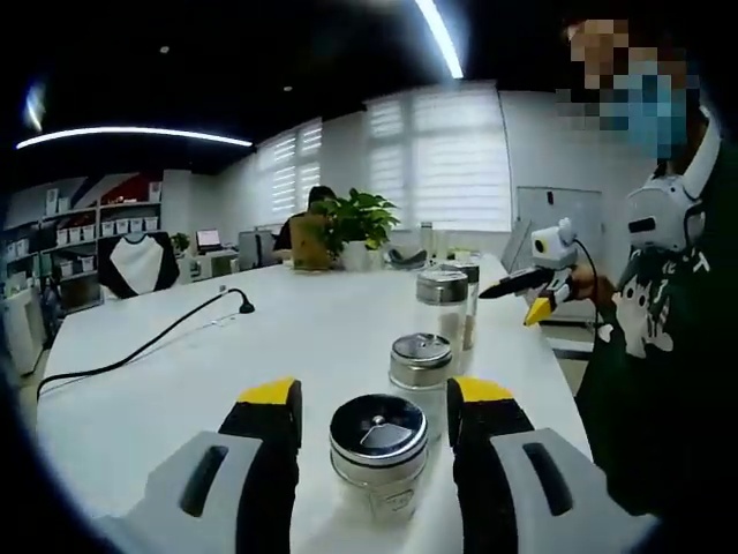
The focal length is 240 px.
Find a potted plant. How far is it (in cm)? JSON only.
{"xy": [360, 219], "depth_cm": 99.8}
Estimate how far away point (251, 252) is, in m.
2.30
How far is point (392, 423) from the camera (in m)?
0.09
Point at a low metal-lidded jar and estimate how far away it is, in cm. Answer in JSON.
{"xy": [377, 429], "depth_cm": 8.5}
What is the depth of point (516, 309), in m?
0.47
